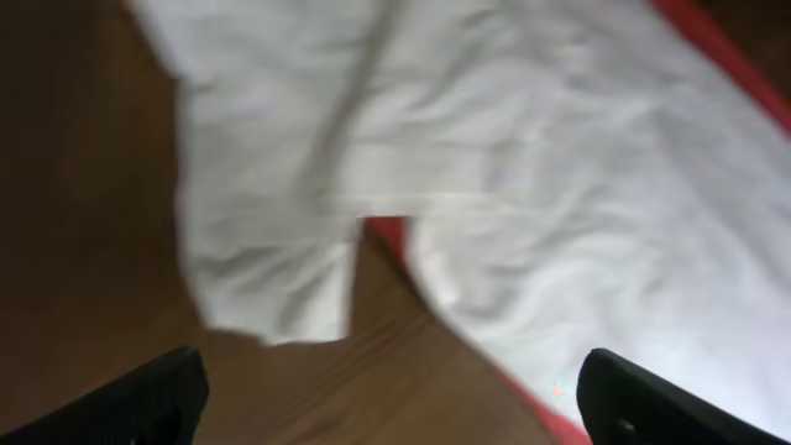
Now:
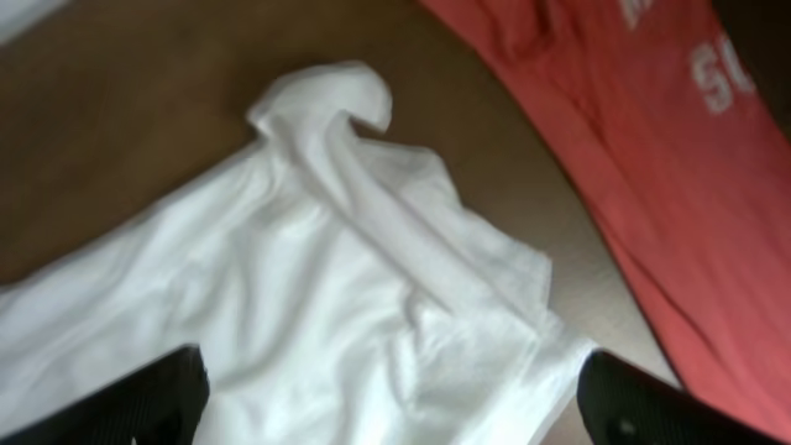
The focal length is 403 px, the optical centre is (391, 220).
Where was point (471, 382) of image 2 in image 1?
out of view
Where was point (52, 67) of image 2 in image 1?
out of view
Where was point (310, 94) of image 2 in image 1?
out of view
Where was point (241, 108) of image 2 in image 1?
out of view
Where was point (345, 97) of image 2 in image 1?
out of view
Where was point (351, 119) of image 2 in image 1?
out of view
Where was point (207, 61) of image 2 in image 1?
out of view
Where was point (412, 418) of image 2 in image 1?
out of view
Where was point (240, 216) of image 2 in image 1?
out of view
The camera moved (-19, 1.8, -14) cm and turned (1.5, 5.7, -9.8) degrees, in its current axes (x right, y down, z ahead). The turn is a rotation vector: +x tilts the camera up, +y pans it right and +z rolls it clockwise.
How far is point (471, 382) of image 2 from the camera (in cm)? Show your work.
Same point in image 1: out of view, so can't triangulate
Depth ≈ 33.0 cm
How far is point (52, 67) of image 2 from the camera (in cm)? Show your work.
Same point in image 1: out of view, so can't triangulate
Depth ≈ 29.0 cm
